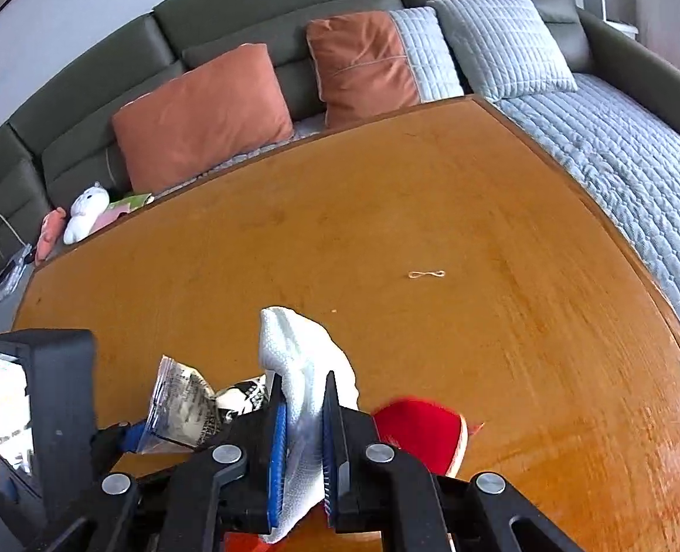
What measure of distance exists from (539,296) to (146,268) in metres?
0.385

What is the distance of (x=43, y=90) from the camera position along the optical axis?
0.904 metres

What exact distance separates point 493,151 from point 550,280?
6.73 inches

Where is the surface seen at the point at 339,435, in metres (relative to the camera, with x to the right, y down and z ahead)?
(0.000, 0.038, 0.081)

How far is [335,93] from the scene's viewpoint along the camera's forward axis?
2.989ft

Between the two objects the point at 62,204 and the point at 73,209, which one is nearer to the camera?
the point at 73,209

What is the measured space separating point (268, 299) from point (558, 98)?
1067 millimetres

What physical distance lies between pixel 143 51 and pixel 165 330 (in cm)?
115.8

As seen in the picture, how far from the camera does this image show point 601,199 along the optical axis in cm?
58.5

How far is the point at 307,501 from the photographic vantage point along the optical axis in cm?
10.0

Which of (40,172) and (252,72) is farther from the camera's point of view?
(40,172)

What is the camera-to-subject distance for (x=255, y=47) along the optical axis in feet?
2.906

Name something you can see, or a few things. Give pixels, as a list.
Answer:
- red-striped band (305, 370)

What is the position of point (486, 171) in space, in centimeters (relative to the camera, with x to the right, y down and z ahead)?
(14.7, -10.4, 32.8)

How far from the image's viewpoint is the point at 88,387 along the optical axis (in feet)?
0.325

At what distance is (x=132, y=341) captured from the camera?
30.0 cm

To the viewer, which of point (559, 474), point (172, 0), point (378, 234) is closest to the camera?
point (559, 474)

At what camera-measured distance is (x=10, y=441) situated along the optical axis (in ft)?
0.253
